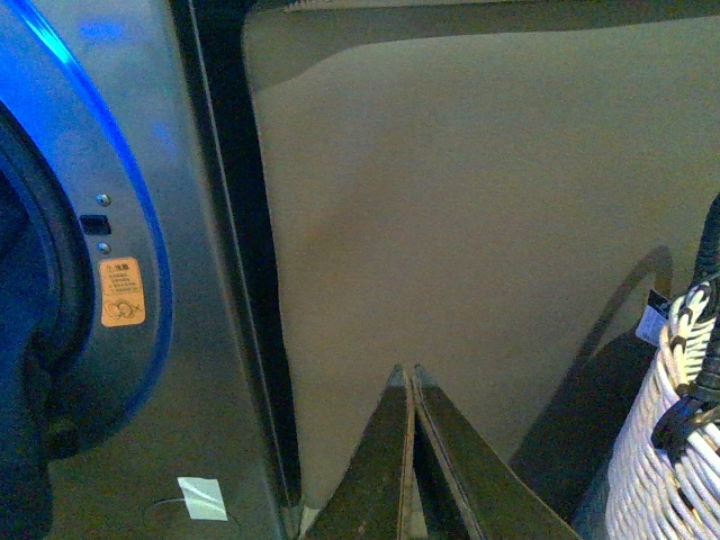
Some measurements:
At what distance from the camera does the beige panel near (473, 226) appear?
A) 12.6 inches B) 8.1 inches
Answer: A)
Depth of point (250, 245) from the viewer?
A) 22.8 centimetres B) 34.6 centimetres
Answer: B)
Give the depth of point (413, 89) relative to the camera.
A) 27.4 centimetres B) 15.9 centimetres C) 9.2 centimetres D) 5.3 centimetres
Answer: A)
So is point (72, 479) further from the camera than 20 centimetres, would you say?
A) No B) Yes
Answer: B)
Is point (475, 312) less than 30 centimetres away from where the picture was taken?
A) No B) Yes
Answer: A)
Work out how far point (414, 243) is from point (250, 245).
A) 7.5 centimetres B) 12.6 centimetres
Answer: B)
